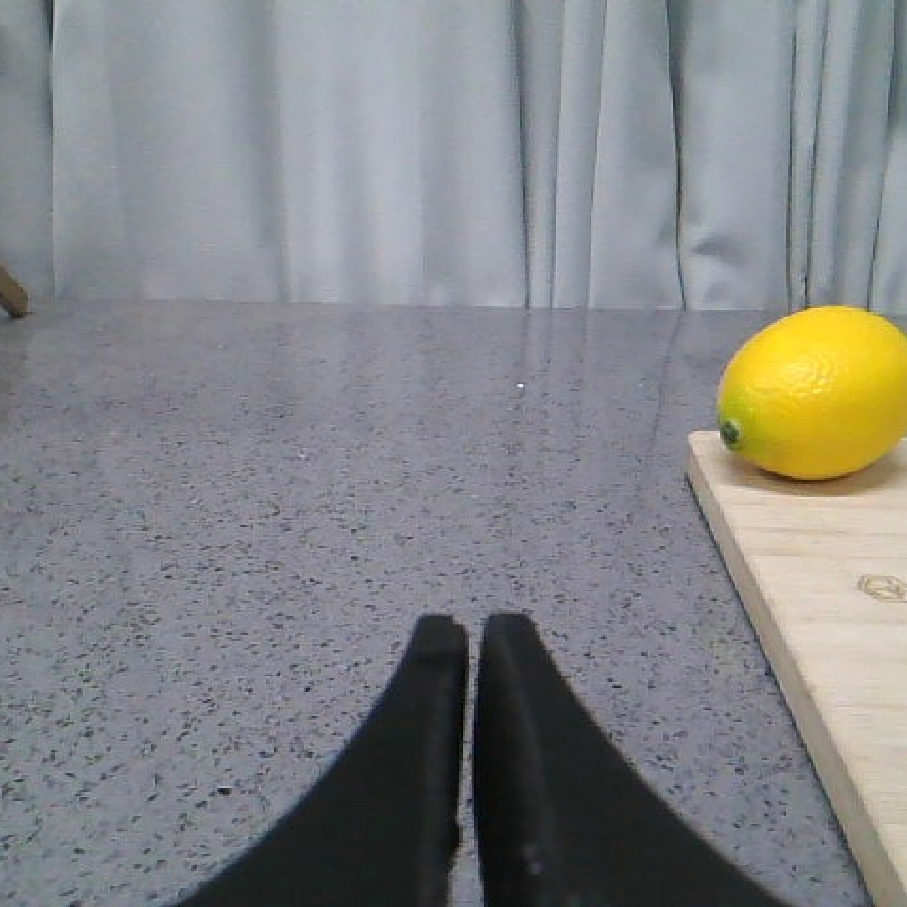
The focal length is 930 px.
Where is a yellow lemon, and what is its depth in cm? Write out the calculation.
Location: (821, 392)
Edges: (821, 307), (821, 477)
Span in pixels = 477 - 307 = 170 px
Physical span ≈ 6.8 cm
Depth = focal length × physical span / span in pixels = 930 × 6.8 / 170 = 37.2 cm
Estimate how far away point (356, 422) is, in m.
0.48
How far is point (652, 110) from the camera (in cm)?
68.6
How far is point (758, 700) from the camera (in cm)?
27.3
